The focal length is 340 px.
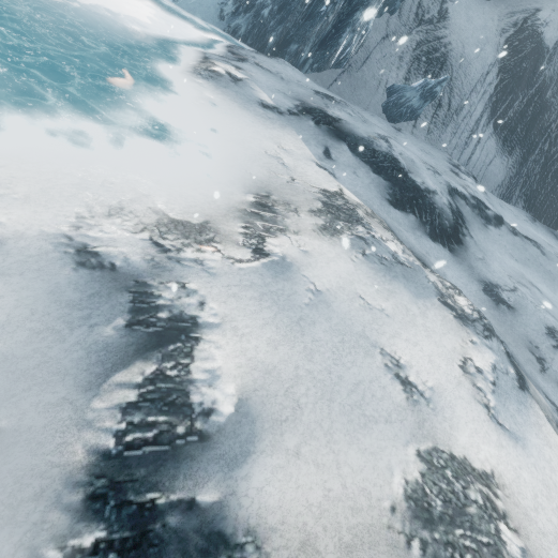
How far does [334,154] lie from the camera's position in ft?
22.7

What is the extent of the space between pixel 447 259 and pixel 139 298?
585 centimetres

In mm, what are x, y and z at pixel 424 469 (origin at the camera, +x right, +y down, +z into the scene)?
(984, 1286, 2383)

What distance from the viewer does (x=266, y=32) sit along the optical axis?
10850mm

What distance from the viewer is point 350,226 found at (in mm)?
4540

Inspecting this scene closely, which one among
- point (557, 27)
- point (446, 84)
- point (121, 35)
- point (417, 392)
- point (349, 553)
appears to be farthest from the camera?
point (557, 27)

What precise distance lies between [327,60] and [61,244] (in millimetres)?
12614

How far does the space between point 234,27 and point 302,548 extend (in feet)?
42.0

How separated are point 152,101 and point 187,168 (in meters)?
1.71

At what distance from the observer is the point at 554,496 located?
275 centimetres

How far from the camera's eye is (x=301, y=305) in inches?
120

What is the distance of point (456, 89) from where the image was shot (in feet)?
43.1

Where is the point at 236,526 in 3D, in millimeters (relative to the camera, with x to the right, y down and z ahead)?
(-215, 1228, 1741)

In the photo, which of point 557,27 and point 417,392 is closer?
point 417,392

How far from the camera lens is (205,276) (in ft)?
9.16

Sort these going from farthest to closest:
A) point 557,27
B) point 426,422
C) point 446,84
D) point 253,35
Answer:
point 557,27, point 446,84, point 253,35, point 426,422

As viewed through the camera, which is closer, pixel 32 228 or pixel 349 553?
pixel 349 553

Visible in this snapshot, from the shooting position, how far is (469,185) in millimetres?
10658

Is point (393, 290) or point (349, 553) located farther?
point (393, 290)

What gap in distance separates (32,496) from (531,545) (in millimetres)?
2863

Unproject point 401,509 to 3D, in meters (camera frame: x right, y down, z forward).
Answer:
(0.73, 1.38, 2.12)

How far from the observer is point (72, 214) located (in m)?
2.72

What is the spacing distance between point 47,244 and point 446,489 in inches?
125
